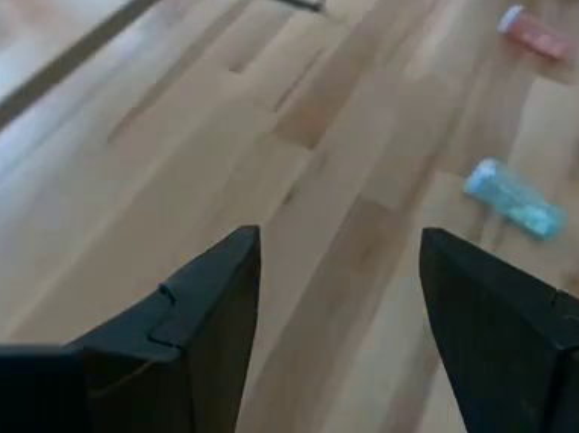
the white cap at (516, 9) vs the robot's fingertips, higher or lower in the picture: higher
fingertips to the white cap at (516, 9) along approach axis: 37 cm
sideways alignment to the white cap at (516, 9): right by 18 cm
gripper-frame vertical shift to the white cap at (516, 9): up by 4 cm
